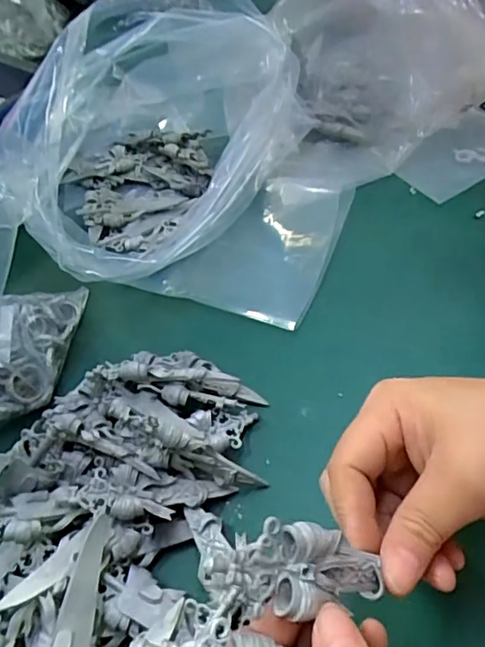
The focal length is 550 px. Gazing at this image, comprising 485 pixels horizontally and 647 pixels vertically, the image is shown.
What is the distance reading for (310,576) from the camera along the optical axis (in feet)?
0.618

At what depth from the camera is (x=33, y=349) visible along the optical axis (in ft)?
1.287

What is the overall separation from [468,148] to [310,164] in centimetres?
14.1

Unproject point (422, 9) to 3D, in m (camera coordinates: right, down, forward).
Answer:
(0.139, -0.242, 0.412)

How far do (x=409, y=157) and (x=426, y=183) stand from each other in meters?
0.030

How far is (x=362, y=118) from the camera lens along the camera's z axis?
51.8cm

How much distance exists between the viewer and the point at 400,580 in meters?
0.208

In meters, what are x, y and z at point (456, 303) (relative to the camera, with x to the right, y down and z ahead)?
(0.154, -0.014, 0.388)

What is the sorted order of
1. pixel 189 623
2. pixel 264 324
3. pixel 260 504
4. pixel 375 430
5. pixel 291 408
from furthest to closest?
pixel 264 324, pixel 291 408, pixel 260 504, pixel 189 623, pixel 375 430

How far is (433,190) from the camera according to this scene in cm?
46.4

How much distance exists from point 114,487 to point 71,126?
27.5 cm

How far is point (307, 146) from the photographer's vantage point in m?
0.522

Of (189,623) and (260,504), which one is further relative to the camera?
(260,504)

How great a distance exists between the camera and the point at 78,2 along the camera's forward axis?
78.8cm

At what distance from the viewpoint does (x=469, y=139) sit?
48.6cm

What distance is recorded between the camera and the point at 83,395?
36.2 cm

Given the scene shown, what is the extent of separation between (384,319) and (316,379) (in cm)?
7.0

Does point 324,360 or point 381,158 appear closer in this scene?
point 324,360

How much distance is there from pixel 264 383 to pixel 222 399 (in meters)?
0.037

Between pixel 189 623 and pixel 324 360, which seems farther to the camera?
pixel 324 360

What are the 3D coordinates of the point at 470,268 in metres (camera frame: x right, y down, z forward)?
(0.173, -0.042, 0.409)

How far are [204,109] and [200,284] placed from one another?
21.1 centimetres

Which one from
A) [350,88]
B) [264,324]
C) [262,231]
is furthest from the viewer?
[350,88]
